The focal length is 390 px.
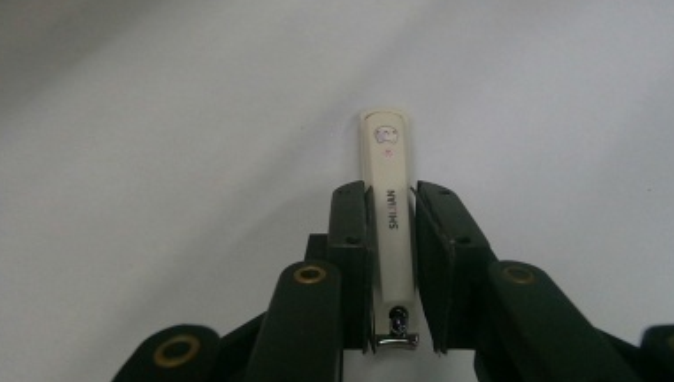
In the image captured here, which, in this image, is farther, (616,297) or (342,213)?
(616,297)

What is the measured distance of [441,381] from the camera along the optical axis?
0.326ft

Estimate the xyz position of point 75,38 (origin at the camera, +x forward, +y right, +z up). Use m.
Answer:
(0.139, -0.093, 0.054)

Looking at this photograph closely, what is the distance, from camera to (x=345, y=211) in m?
0.086

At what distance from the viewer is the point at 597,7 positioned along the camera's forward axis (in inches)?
5.72

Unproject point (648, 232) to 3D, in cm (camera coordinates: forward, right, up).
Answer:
(11.4, 9.6, -1.3)

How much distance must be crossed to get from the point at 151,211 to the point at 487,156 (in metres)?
0.106

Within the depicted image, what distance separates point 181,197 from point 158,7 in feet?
0.252

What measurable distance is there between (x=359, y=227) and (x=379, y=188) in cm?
1.8

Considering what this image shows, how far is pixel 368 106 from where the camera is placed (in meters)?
0.130

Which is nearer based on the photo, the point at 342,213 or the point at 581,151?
the point at 342,213

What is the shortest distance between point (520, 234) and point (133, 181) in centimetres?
11.9

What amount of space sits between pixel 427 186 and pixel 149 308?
8.2 cm

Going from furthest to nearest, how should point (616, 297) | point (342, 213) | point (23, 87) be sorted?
point (23, 87)
point (616, 297)
point (342, 213)

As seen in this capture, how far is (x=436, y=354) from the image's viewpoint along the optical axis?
0.306 ft

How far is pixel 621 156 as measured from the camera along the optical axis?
123 mm

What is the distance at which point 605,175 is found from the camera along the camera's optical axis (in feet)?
0.396

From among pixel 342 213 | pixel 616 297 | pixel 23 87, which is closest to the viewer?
pixel 342 213

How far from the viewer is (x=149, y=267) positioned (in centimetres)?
11.0

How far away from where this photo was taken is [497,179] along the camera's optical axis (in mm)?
120

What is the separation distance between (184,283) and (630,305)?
127mm

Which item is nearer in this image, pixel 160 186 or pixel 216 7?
pixel 160 186

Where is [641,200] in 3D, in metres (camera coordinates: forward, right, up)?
(0.118, 0.097, -0.003)
